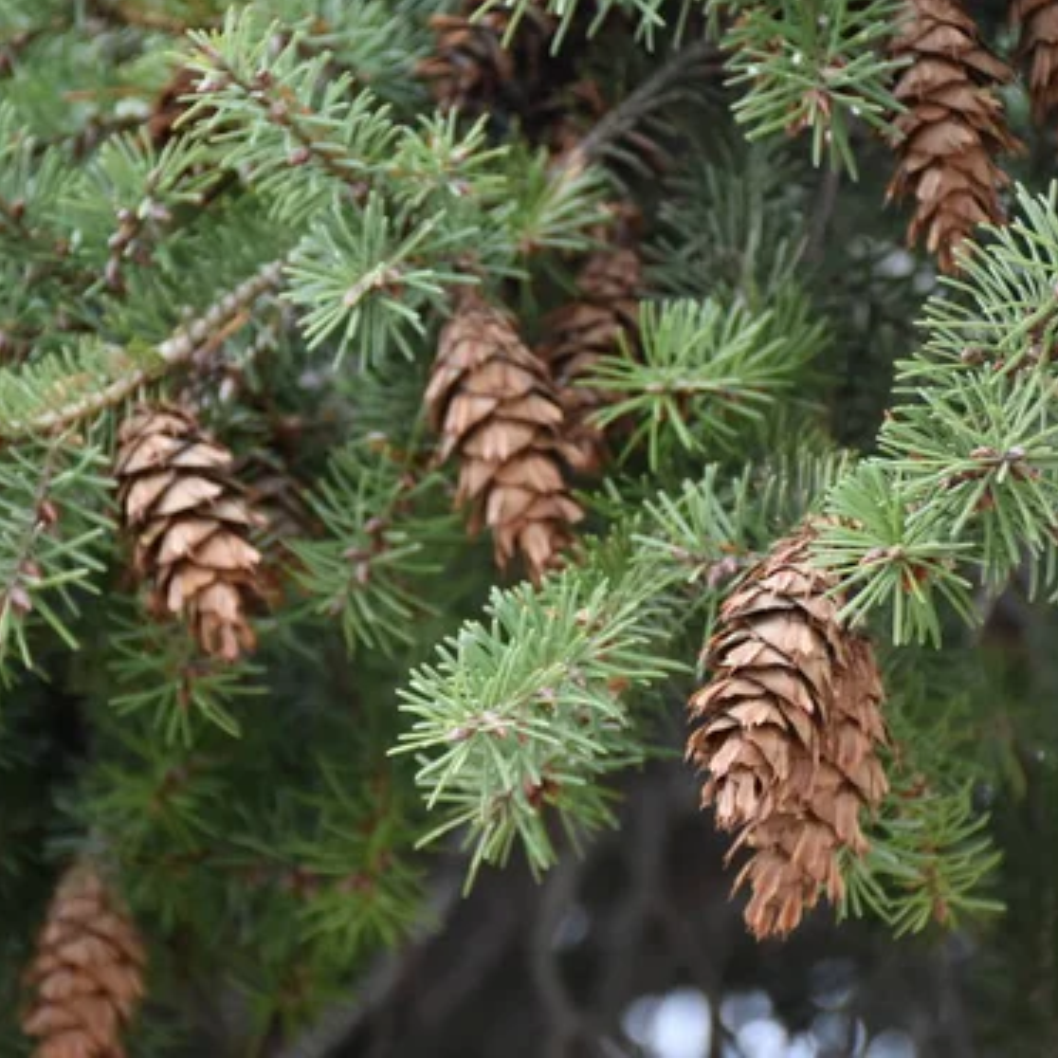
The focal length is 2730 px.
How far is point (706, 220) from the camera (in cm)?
58.3
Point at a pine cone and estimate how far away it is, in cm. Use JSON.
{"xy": [789, 735], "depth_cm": 45.7}
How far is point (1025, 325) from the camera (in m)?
0.46
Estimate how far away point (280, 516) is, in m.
0.56
